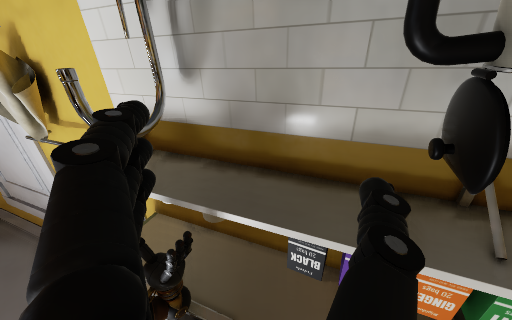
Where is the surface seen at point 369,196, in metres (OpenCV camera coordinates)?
(0.062, 0.020, 0.116)

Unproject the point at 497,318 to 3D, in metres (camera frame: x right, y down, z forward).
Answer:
(0.372, 0.244, 0.328)

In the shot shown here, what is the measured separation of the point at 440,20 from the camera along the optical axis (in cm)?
34.0

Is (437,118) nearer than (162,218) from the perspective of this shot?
Yes

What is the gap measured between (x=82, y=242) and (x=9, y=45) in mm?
1259

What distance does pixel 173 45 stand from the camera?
0.540 metres

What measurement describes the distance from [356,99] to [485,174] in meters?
0.291

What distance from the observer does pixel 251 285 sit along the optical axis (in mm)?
631

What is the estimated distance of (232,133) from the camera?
0.593 m

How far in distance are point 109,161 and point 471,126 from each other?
0.900 ft

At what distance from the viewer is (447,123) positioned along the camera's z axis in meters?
0.242

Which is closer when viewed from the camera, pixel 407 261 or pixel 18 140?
pixel 407 261

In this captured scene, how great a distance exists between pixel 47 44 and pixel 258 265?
1.024 m

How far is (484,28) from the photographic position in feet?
1.070

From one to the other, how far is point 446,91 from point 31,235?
2613mm

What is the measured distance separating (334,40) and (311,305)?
25.42 inches

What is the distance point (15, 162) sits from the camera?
4.202ft

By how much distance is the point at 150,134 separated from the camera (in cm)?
72.4

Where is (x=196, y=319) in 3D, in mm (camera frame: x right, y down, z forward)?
(-156, 417, 557)

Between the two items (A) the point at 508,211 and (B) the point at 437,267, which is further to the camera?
(A) the point at 508,211

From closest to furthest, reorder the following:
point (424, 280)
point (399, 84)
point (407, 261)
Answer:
point (407, 261), point (424, 280), point (399, 84)

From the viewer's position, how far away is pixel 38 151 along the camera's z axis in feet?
3.522

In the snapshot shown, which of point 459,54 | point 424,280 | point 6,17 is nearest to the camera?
point 459,54
